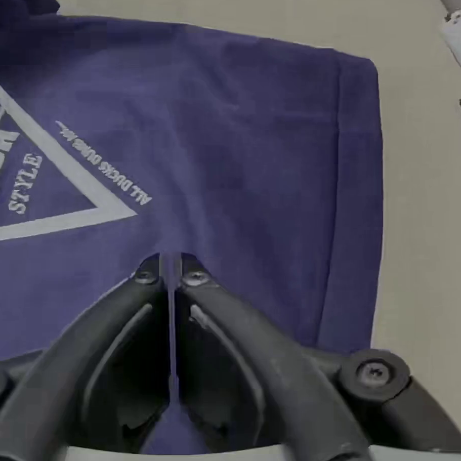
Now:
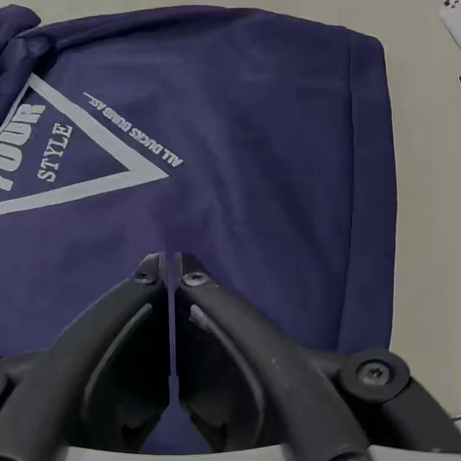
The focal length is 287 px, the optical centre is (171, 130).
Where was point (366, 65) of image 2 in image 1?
[356, 93]
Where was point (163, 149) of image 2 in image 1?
[132, 185]
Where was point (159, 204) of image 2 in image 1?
[126, 243]
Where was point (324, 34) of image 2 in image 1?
[312, 57]
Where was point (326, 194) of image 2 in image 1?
[302, 238]
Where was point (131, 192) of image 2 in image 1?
[99, 229]
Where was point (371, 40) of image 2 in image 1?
[364, 63]
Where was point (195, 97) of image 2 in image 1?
[168, 128]
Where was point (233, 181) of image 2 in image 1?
[202, 223]
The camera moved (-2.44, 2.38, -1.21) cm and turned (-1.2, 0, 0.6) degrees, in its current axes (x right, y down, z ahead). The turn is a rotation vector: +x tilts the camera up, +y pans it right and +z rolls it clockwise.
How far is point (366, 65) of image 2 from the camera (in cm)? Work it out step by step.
Same point in image 1: (356, 93)
Lens distortion: too large to triangulate
Depth by eye ~ 24.0 cm
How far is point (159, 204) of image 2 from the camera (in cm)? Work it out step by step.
Same point in image 1: (126, 243)
Lens distortion: too large to triangulate
Depth by eye ~ 21.3 cm
